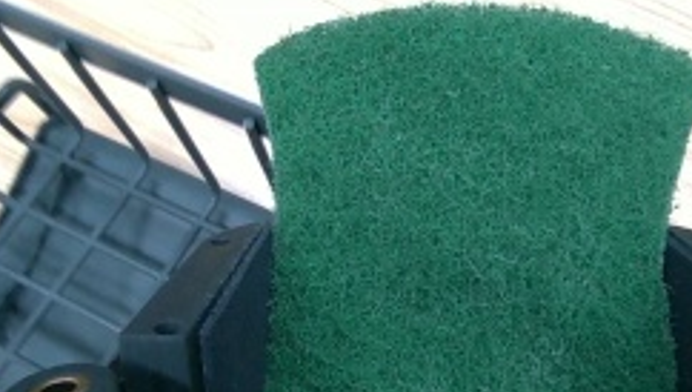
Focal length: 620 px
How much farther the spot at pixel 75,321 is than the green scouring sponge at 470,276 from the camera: 0.124 m.
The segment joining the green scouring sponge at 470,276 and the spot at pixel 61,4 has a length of 0.288 m.
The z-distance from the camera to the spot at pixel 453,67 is 0.088 m.
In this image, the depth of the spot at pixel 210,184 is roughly 0.197 m.
